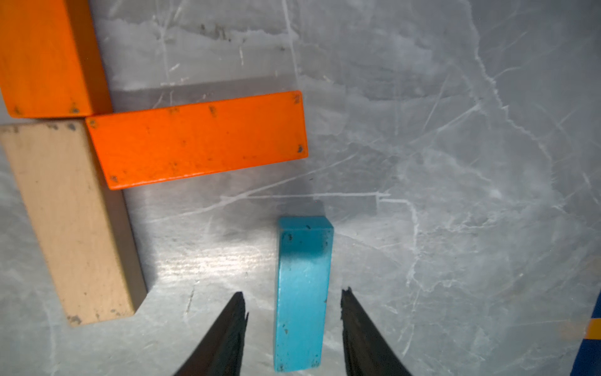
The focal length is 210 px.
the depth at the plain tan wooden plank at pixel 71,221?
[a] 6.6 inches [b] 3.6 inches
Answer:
[b] 3.6 inches
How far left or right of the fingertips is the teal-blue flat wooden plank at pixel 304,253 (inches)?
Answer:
0.2 inches to the right
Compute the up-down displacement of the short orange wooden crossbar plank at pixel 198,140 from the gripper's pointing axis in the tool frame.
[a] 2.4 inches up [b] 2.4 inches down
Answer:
[a] 2.4 inches up
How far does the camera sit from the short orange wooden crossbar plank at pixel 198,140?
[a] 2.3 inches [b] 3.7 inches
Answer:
[b] 3.7 inches
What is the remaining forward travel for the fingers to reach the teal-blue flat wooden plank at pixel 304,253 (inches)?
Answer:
0.9 inches
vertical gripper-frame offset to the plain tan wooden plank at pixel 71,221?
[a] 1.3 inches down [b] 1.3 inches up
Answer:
[b] 1.3 inches up
